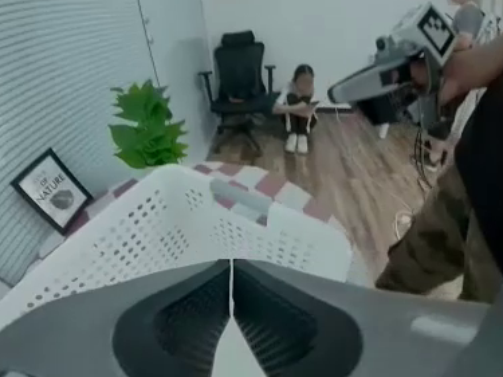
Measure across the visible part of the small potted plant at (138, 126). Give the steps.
Actual span ≈ 15.2 cm
Endpoints: (110, 132), (171, 120)
Span in the image = √((171 − 110)² + (132 − 120)²) = 62 px
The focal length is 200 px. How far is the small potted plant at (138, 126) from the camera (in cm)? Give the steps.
Distance from the camera = focal length × actual span ÷ span in the image = 200 × 15.2 ÷ 62 = 49.0 cm
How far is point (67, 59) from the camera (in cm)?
50.9
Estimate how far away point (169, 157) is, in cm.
48.7
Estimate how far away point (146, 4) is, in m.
0.866
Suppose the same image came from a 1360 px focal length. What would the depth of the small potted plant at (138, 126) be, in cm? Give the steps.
Distance from the camera = focal length × actual span ÷ span in the image = 1360 × 15.2 ÷ 62 = 333.4 cm
